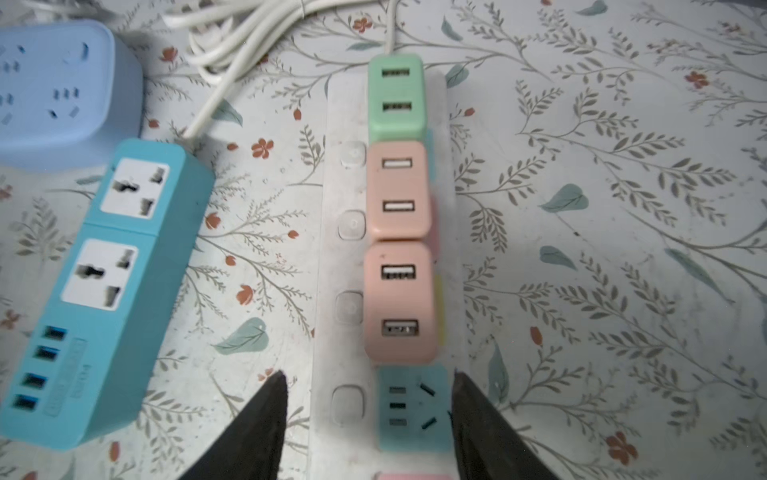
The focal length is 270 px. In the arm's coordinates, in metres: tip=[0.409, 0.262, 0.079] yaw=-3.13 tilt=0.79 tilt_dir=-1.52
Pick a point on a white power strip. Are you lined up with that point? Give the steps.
White power strip: pixel (344, 452)
Going straight down, the gripper lands at: (369, 371)
Offset right in the picture ≈ -0.011 m
Offset up in the picture ≈ -0.032 m
Picture right, in the arm's axes = (cos(yaw), sin(yaw)) = (cos(-3.13), sin(-3.13)) = (-1.000, -0.012)
Picture up, in the arm's axes = (-sin(yaw), cos(yaw)) = (0.012, -1.000)
Move = offset right × picture right + offset up × picture up = -0.011 × (-1.000, -0.012) + (-0.032) × (0.012, -1.000) = (0.011, 0.032) m
Target = tip + move = (0.409, 0.262) + (0.011, 0.032) = (0.420, 0.294) m
Length of the move = √(0.011² + 0.032²) = 0.034 m
Lined up (within 0.02 m)? 0.034 ≥ 0.02, so no
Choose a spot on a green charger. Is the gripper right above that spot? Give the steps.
Green charger: pixel (395, 72)
Going straight down, the gripper lands at: (369, 371)
Offset right in the picture ≈ 0.014 m
Offset up in the picture ≈ 0.122 m
Picture right, in the arm's axes = (cos(yaw), sin(yaw)) = (cos(-3.13), sin(-3.13)) = (-1.000, -0.012)
Picture up, in the arm's axes = (-sin(yaw), cos(yaw)) = (0.012, -1.000)
Move = offset right × picture right + offset up × picture up = 0.014 × (-1.000, -0.012) + 0.122 × (0.012, -1.000) = (-0.013, -0.122) m
Target = tip + move = (0.409, 0.262) + (-0.013, -0.122) = (0.396, 0.140) m
Length of the move = √((-0.013)² + (-0.122)²) = 0.123 m
Lined up (within 0.02 m)? 0.123 ≥ 0.02, so no
